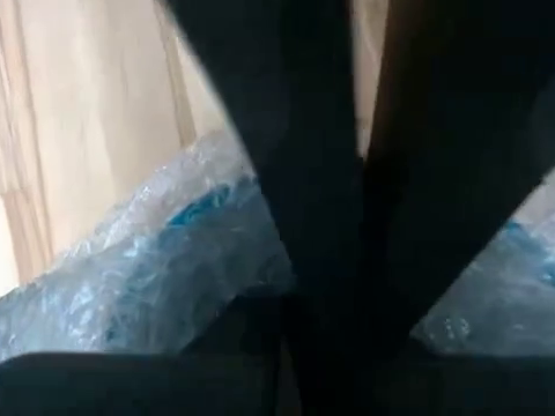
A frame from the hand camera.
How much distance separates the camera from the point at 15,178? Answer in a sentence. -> The point at 15,178 lies at roughly 173mm from the camera.
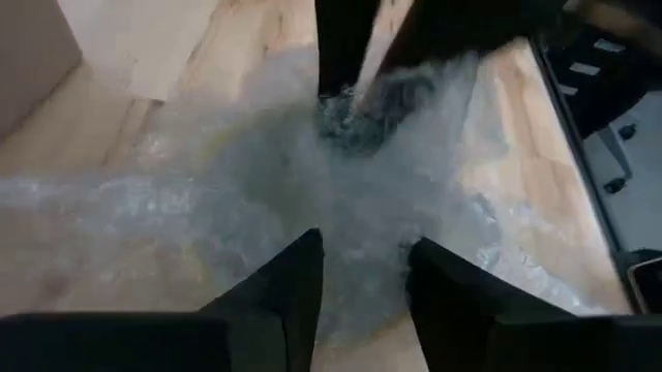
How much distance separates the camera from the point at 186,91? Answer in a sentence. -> The point at 186,91 lies at roughly 257mm from the camera.
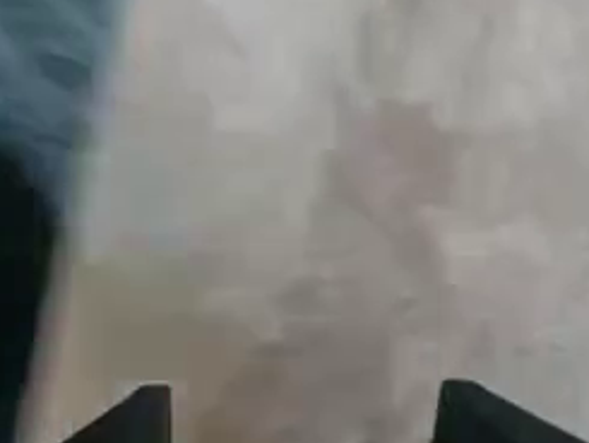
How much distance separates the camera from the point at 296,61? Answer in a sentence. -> The point at 296,61 lies at roughly 118mm from the camera.
